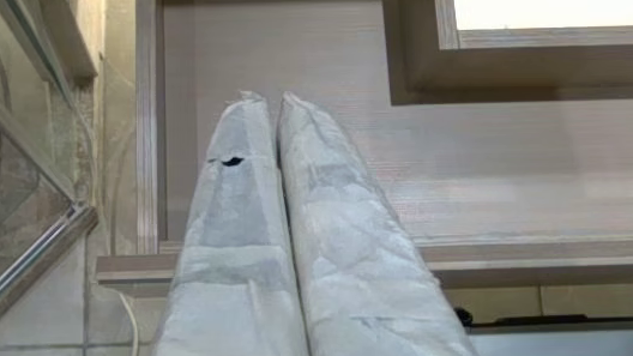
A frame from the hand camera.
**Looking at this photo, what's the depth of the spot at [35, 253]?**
0.851 m

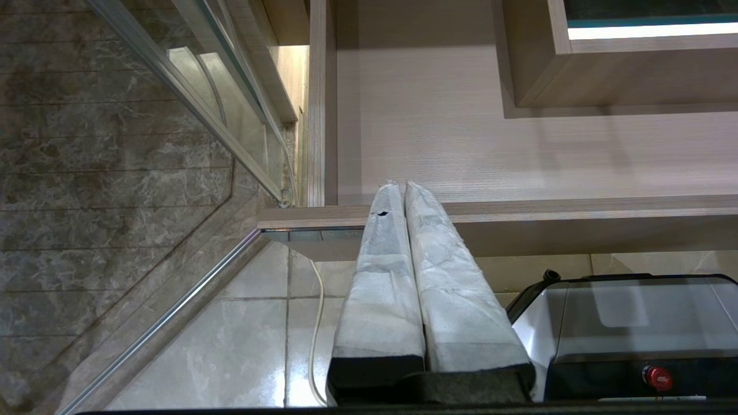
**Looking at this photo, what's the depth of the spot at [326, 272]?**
0.651 m

